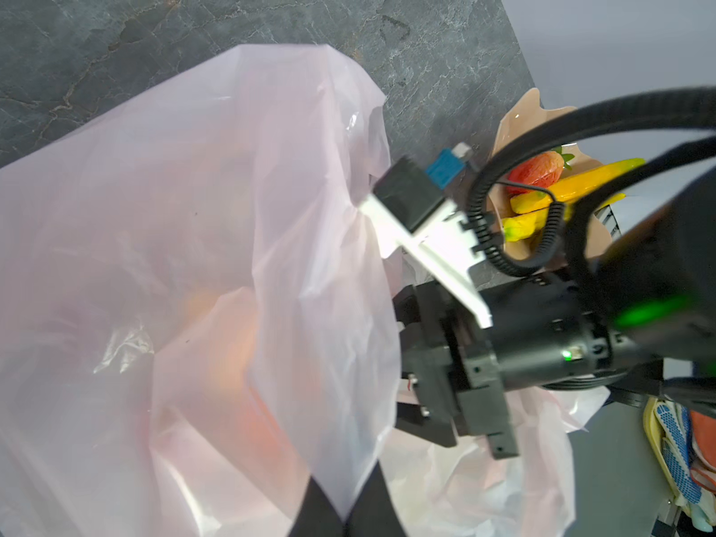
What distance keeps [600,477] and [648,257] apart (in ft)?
2.00

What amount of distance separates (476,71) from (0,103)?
1.674 feet

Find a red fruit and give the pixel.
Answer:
(535, 169)

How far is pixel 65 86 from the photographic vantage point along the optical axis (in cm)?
21.4

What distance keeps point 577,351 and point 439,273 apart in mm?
77

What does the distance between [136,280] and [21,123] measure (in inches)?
5.17

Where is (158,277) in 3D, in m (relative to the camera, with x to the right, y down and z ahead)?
(-0.156, 0.007, 0.226)

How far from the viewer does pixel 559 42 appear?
483mm

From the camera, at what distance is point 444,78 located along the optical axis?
0.41m

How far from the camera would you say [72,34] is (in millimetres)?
217

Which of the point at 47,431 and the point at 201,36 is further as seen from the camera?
the point at 201,36

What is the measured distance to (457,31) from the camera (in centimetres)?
42.4

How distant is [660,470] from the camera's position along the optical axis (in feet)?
2.05

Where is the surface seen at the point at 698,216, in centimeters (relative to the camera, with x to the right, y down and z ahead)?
(9.9, -1.4, 9.4)

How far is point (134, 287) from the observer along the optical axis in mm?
219

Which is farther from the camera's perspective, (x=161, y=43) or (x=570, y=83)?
(x=570, y=83)

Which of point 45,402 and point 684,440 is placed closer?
point 45,402

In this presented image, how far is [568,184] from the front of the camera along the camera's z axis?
44.5 centimetres
